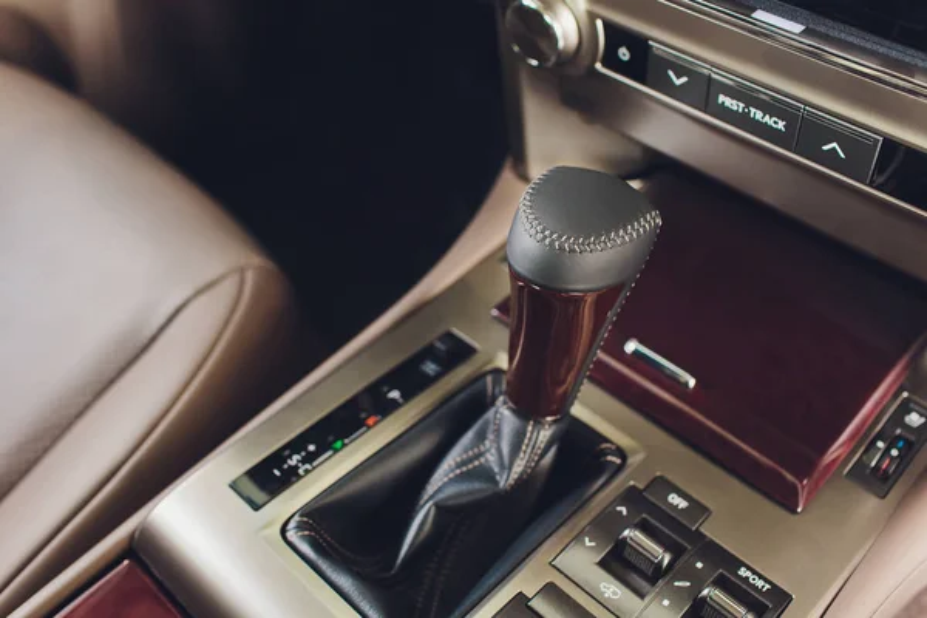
Question: In this picture, how far from the camera is the black plastic panel at (351, 419)? Report lengths in centimetres.
Answer: 73.2 centimetres.

Question: How much jaw opening does the burl wood panel at (556, 346) require? Report lengths in centimetres.
Answer: 3.5 centimetres.

Question: How long is the black button at (754, 110), as best you can tell? Report lengths in centimetres.
Answer: 4.4 centimetres.

